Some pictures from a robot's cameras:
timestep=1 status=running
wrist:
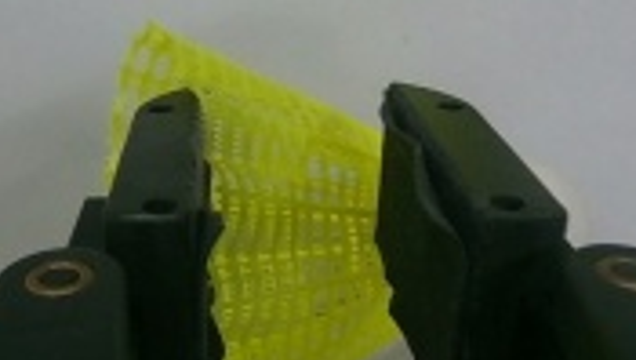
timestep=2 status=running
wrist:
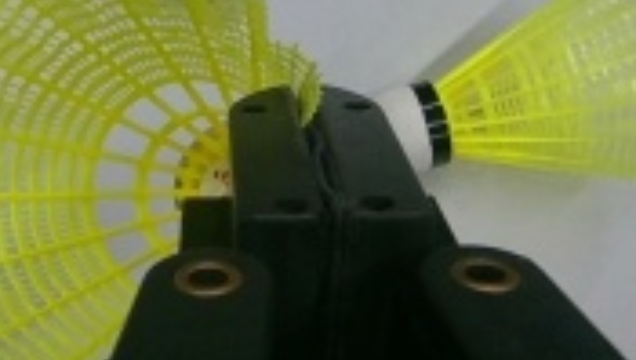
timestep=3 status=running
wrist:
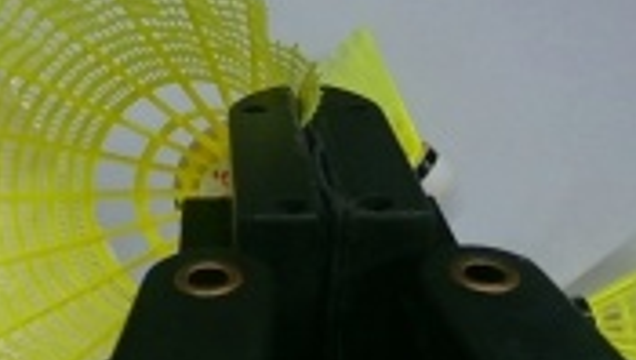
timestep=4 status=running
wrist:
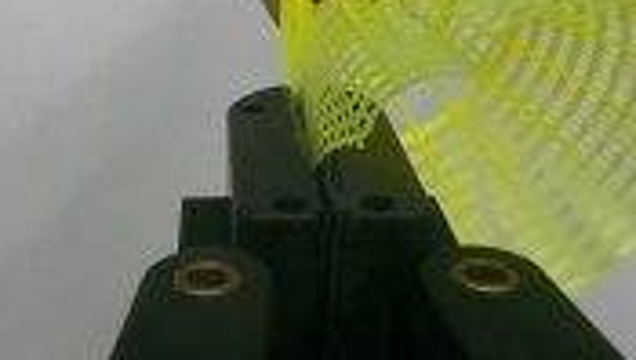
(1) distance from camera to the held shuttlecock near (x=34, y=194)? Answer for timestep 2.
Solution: 6.3 in
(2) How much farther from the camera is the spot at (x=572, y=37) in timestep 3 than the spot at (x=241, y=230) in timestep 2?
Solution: 14.0 in
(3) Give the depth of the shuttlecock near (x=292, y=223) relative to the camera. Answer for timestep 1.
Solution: 4.4 in
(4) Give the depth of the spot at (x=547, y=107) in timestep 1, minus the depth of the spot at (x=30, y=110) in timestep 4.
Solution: -1.7 in
